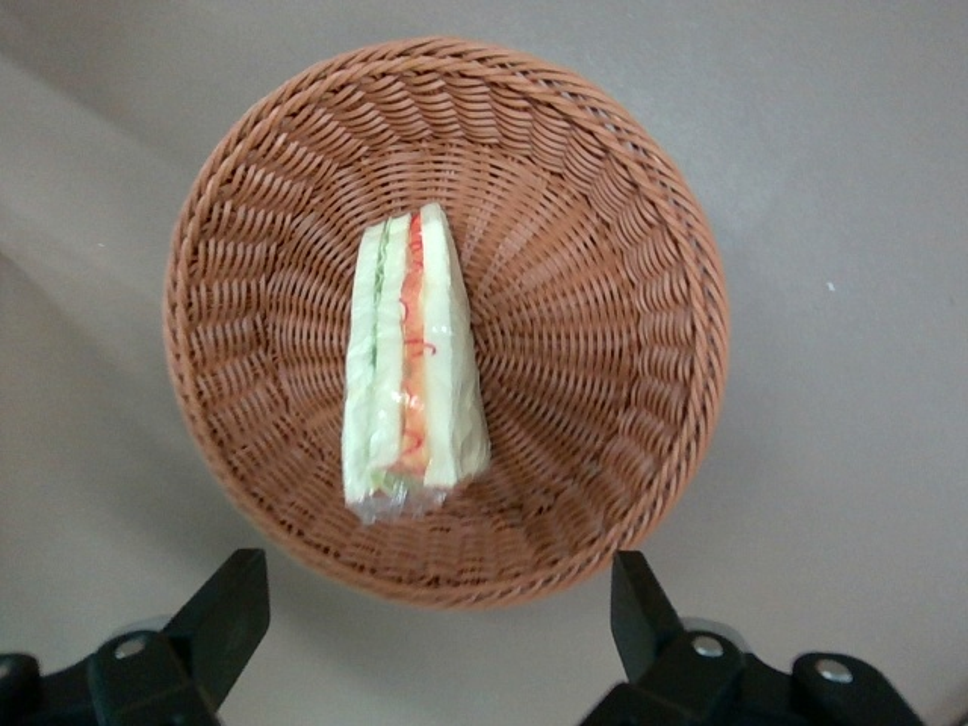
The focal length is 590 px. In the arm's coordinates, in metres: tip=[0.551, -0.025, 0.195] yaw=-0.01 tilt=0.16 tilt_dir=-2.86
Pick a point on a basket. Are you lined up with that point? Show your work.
Basket: pixel (590, 260)
Where the gripper would land: (512, 396)
Offset right in the picture ≈ 0.042 m
Offset up in the picture ≈ 0.076 m
Picture right, in the arm's axes = (cos(yaw), sin(yaw)) = (cos(-0.01), sin(-0.01)) = (1.000, -0.010)
Picture up, in the arm's axes = (-sin(yaw), cos(yaw)) = (0.010, 1.000)
Move = offset right · picture right + offset up · picture up = 0.042 · (1.000, -0.010) + 0.076 · (0.010, 1.000) = (0.043, 0.076) m
Goal = tip + move = (0.551, -0.025) + (0.043, 0.076) = (0.594, 0.051) m
Length of the move = √(0.043² + 0.076²) = 0.087 m
Lined up (within 0.02 m)? 0.087 ≥ 0.02, so no
